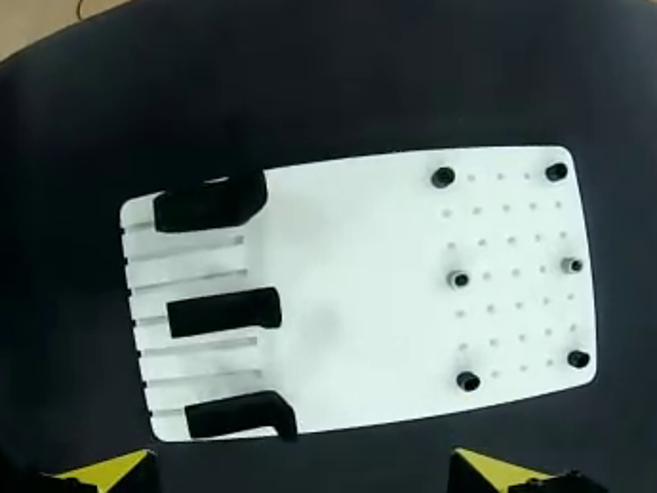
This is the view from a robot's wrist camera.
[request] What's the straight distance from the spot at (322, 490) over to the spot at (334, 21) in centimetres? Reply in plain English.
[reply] Best guess: 31.5 centimeters.
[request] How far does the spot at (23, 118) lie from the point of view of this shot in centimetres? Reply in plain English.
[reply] 25.6 centimeters.
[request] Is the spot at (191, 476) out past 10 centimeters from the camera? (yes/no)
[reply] Yes.
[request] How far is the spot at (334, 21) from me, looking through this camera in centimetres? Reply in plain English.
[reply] Around 25.2 centimeters.
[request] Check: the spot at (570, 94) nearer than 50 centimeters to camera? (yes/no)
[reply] Yes.
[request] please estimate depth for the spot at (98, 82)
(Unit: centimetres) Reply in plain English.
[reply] That's 25.5 centimeters.
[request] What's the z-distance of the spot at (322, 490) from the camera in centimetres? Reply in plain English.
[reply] Around 22.2 centimeters.
